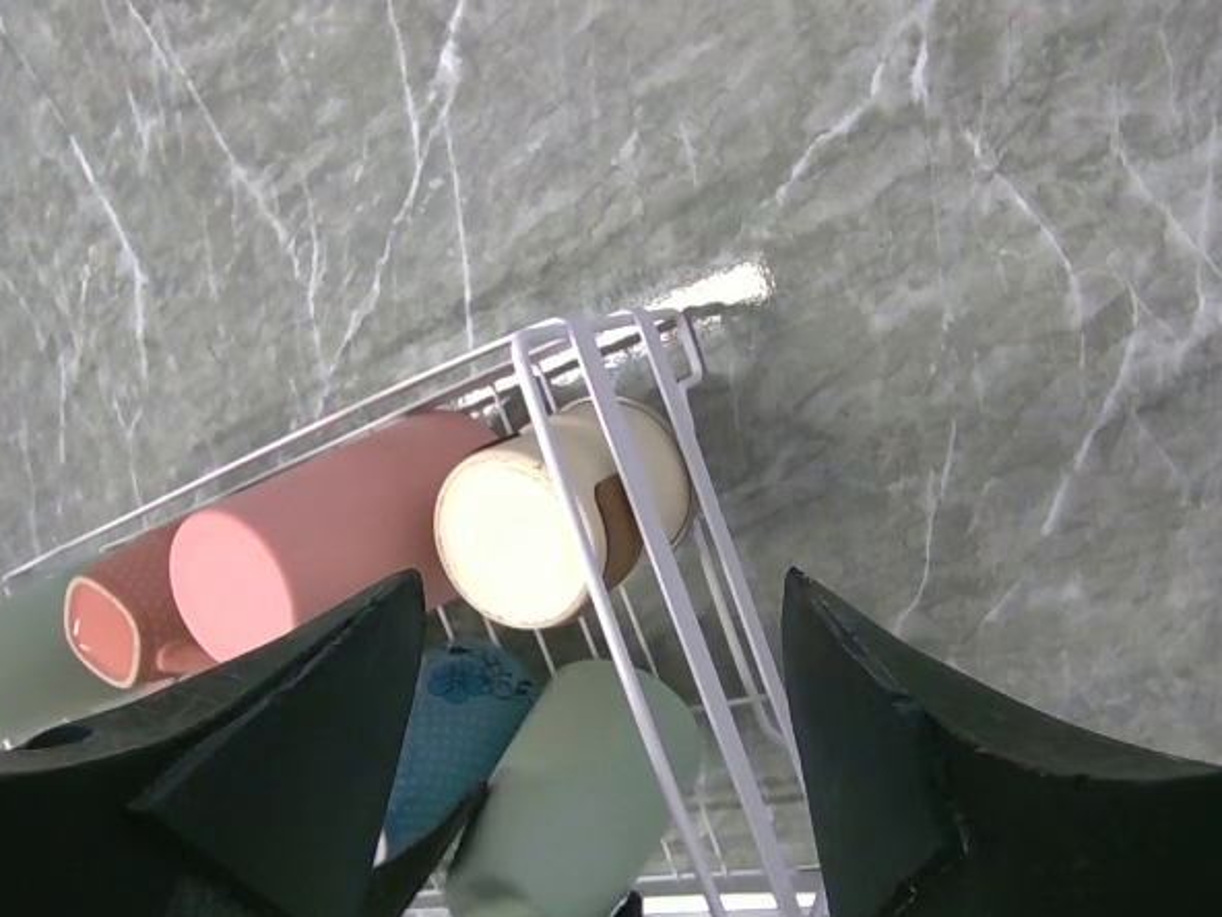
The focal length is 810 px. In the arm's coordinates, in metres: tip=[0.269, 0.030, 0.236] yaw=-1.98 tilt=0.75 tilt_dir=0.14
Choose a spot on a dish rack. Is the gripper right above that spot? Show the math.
Dish rack: pixel (737, 872)
Where the gripper would land: (849, 415)
Error right in the image ≈ -0.041 m
Error up in the image ≈ -0.245 m
Image right, in the arm's axes = (cos(yaw), sin(yaw)) = (cos(-1.98), sin(-1.98)) = (-0.398, -0.917)
Image up, in the arm's axes = (-sin(yaw), cos(yaw)) = (0.917, -0.398)
Move = error right × image right + error up × image up = -0.041 × (-0.398, -0.917) + (-0.245) × (0.917, -0.398) = (-0.208, 0.135) m
Target = tip + move = (0.269, 0.030) + (-0.208, 0.135) = (0.061, 0.165) m
Distance to move = √((-0.208)² + 0.135²) = 0.248 m
Lined up (within 0.02 m)? 0.248 ≥ 0.02, so no
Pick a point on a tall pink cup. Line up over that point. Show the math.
Tall pink cup: pixel (265, 558)
Where the gripper would land: (849, 415)
Error right in the image ≈ -0.148 m
Error up in the image ≈ -0.031 m
Image right, in the arm's axes = (cos(yaw), sin(yaw)) = (cos(-1.98), sin(-1.98)) = (-0.398, -0.917)
Image up, in the arm's axes = (-sin(yaw), cos(yaw)) = (0.917, -0.398)
Move = error right × image right + error up × image up = -0.148 × (-0.398, -0.917) + (-0.031) × (0.917, -0.398) = (0.030, 0.148) m
Target = tip + move = (0.269, 0.030) + (0.030, 0.148) = (0.299, 0.178) m
Distance to move = √(0.030² + 0.148²) = 0.151 m
Already lined up (within 0.02 m)? 0.151 ≥ 0.02, so no
